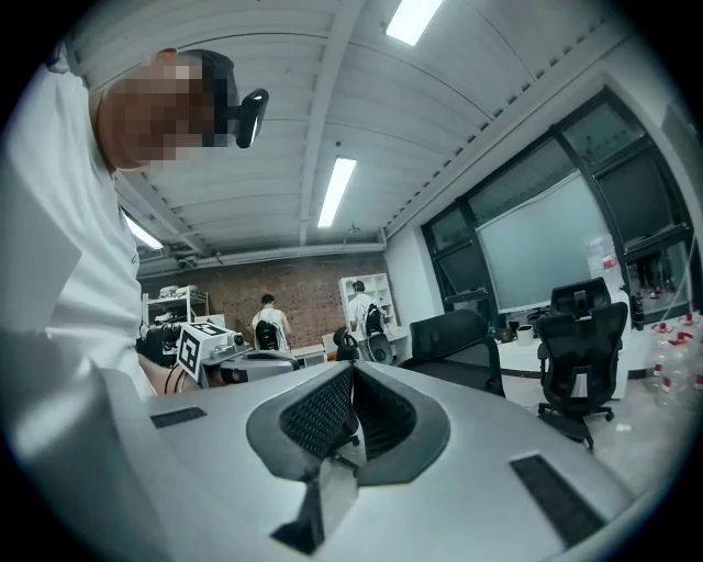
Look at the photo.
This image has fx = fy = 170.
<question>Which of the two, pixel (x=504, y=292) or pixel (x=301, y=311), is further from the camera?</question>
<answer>That would be pixel (x=301, y=311).</answer>
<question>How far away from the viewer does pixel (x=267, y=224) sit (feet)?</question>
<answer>Depth: 8.2 feet.</answer>
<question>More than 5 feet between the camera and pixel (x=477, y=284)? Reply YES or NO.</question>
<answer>YES.</answer>
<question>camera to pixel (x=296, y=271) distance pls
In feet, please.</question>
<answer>10.6 feet from the camera.</answer>
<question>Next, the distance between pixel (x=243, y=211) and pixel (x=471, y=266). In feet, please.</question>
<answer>The distance is about 11.8 feet.</answer>
